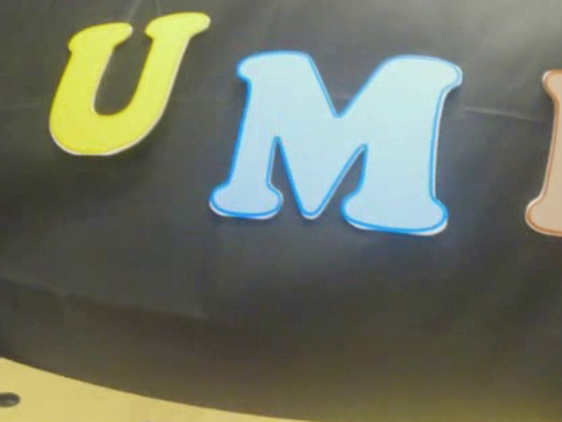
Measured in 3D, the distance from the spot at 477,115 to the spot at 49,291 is 30.5 inches.
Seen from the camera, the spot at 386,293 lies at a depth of 23.2 inches.
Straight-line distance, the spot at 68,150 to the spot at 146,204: 8.2 inches.
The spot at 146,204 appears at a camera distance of 26.1 inches.
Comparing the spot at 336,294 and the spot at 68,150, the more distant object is the spot at 68,150.
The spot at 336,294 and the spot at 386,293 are 2.8 inches apart.
